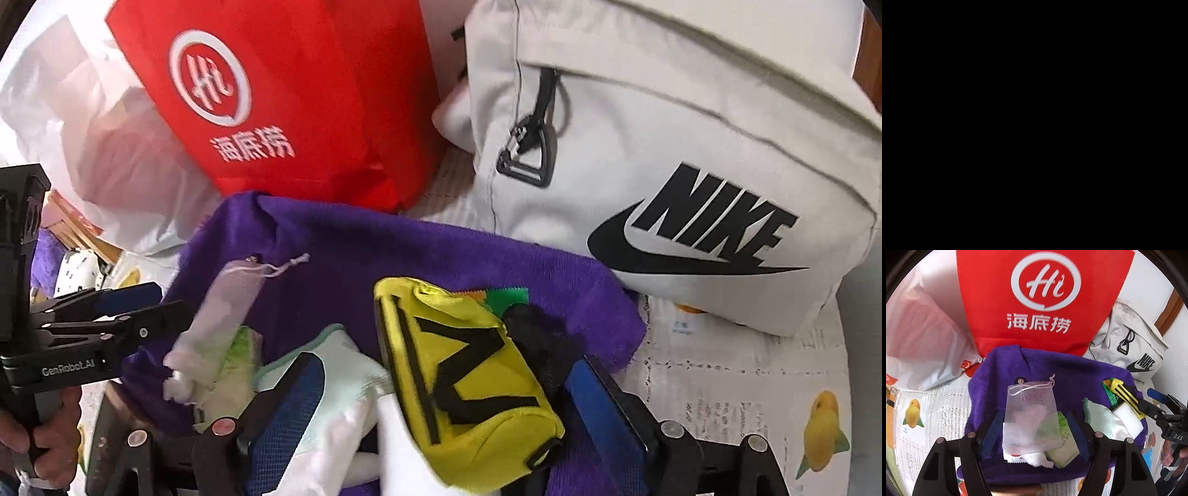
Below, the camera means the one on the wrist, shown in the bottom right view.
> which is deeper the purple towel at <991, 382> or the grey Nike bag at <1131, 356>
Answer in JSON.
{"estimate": "grey Nike bag"}
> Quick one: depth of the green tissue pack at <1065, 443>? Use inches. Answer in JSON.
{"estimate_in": 5.6}
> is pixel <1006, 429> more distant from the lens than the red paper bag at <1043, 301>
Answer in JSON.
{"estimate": true}
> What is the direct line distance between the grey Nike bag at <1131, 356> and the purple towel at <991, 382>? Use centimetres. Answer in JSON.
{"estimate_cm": 31.0}
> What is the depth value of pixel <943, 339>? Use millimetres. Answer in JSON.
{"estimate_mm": 128}
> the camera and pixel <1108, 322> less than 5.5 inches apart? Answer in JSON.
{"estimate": false}
